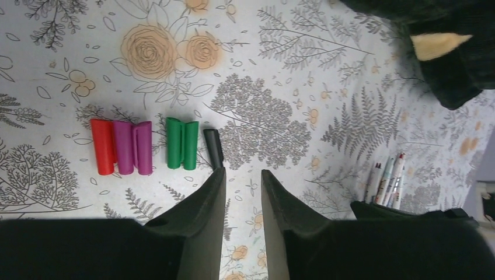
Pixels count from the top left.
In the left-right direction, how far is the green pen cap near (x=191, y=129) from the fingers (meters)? For the green pen cap near (x=191, y=129): 0.044 meters to the left.
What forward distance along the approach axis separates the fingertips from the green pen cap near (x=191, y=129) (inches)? I'd say 2.3 inches.
